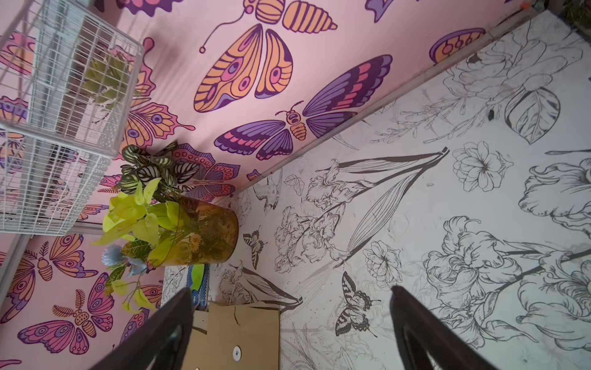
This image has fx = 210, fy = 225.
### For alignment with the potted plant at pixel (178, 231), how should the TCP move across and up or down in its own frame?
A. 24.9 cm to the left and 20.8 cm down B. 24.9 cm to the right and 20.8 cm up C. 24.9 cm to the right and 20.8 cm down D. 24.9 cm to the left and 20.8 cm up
A

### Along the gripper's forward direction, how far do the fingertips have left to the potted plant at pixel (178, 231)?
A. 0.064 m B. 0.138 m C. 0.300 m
C

